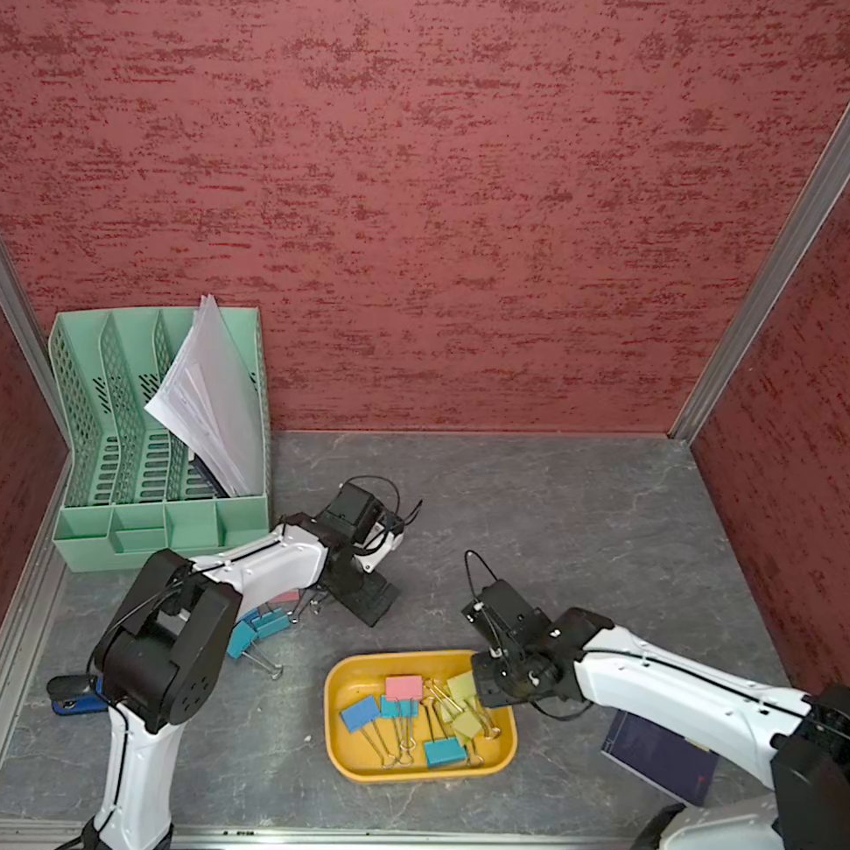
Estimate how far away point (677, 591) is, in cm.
102.3
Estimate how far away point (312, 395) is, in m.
1.20
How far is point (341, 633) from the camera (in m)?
0.97
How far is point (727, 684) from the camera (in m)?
0.51
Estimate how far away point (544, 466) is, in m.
1.19
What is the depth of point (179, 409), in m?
0.91
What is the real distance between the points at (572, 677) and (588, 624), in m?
0.06
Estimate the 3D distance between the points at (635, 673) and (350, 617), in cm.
50.2
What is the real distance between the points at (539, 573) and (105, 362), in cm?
77.9
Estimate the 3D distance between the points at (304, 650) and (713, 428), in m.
0.86
